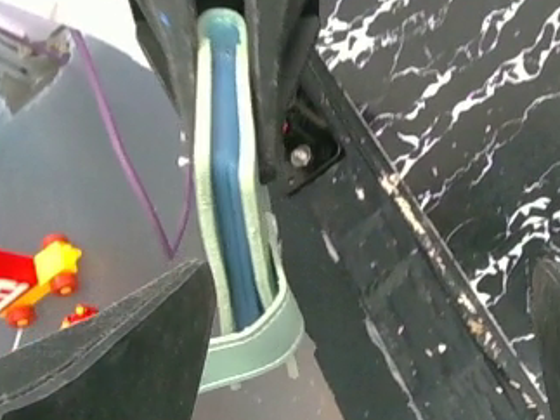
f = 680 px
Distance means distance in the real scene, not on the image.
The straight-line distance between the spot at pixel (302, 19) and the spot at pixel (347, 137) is 360 millimetres.
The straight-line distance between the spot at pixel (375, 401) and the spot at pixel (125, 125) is 415 millimetres.
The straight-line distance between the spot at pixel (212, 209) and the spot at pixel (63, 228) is 629 millimetres.
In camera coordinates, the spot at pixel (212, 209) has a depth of 177 millimetres.
